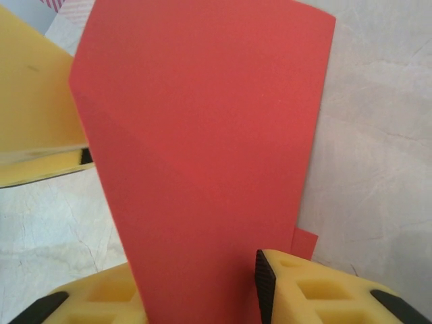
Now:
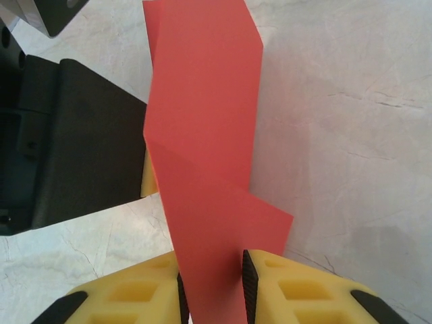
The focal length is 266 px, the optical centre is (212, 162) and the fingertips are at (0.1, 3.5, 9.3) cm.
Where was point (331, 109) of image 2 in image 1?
[366, 79]
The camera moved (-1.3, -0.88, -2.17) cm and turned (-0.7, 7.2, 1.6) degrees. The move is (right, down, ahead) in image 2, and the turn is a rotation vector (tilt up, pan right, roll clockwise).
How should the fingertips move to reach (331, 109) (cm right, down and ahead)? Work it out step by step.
Same point in image 1: (366, 79)
Lens distortion: small
With the camera's turn undone = (366, 79) rotated by (0.7, -7.2, -1.6) degrees = (322, 77)
Disparity in y = 77 − 109 = -32 px
Pixels from centre = 77 − 162 = -85 px
Depth = (focal length × move down − pixels from centre × move ahead) ÷ disparity = (266 × (-0.88) − (-85) × (-2.17)) ÷ (-32) = (-234.08 − 184.45) ÷ (-32) = -418.53 ÷ (-32) = 13.1 cm
Right of the camera = (x − centre x) × depth ÷ focal length = (331 − 212) × 13.1 ÷ 266 = 5.9 cm
Down from the camera = (y − centre y) × depth ÷ focal length = (109 − 162) × 13.1 ÷ 266 = -2.6 cm
Offset = (right, down, depth) − fingertips = (5.9, -2.6, 13.1) − (0.1, 3.5, 9.3) = (5.8, -6.1, 3.8) cm
Between the fingers? no
